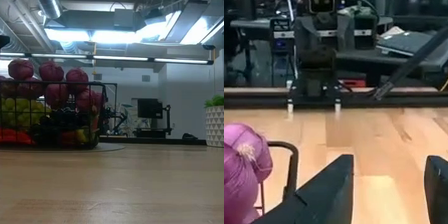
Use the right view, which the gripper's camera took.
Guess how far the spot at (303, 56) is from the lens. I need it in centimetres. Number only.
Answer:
64.1
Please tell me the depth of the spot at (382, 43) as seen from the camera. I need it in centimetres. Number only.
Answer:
109.4
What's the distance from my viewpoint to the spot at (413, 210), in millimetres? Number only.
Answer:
400
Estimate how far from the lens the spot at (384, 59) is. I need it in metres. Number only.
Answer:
1.048
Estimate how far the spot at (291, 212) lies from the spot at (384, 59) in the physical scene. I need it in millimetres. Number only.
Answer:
1013
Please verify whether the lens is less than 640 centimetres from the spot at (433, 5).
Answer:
Yes
